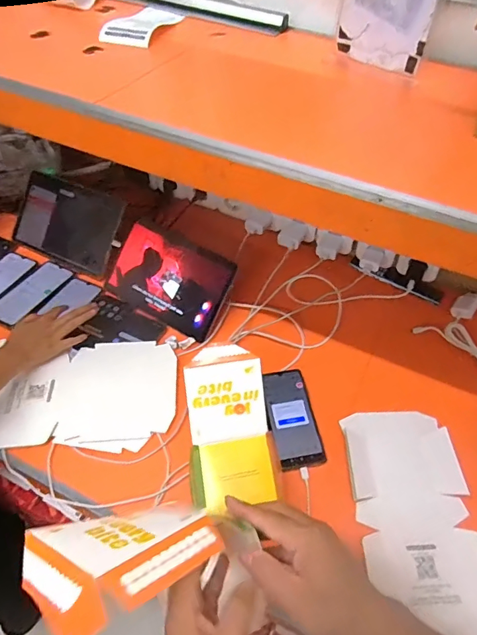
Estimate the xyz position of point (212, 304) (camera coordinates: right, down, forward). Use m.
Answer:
(-0.047, -0.025, 0.838)

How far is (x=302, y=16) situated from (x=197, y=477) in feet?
2.567

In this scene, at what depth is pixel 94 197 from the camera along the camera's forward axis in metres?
0.962

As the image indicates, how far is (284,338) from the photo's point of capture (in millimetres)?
857

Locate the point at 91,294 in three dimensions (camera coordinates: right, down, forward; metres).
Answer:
(-0.299, -0.048, 0.920)

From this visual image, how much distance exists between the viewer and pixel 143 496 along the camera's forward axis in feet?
2.222

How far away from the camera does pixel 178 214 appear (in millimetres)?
1079

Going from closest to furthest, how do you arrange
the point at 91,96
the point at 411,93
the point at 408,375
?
the point at 411,93
the point at 91,96
the point at 408,375

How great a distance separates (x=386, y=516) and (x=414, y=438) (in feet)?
0.468

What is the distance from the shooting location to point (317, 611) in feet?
1.172

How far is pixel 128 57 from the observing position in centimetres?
65.3

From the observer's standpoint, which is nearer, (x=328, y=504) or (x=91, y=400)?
(x=328, y=504)

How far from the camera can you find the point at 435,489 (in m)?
0.658

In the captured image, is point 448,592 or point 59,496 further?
point 59,496

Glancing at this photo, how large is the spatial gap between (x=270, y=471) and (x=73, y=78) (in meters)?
0.627

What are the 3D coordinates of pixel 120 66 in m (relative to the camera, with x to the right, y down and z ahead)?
(-0.176, -0.378, 0.648)

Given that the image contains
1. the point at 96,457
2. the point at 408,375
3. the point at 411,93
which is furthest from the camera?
the point at 408,375

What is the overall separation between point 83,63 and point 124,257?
1.214 feet

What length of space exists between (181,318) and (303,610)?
57.2cm

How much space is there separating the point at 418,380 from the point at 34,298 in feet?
2.540

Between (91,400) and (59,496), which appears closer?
(59,496)

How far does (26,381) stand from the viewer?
2.546 feet

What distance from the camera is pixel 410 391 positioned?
2.596 ft
